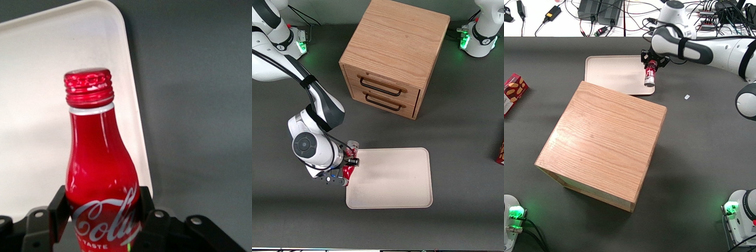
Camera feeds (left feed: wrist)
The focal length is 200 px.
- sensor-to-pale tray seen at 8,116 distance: 26.6 centimetres
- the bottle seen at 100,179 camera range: 10.7 centimetres
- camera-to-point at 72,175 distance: 11.3 centimetres
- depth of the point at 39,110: 26.0 centimetres
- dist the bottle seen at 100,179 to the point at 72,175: 1.8 centimetres
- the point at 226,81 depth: 23.3 centimetres
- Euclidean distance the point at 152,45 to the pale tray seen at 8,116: 20.9 centimetres
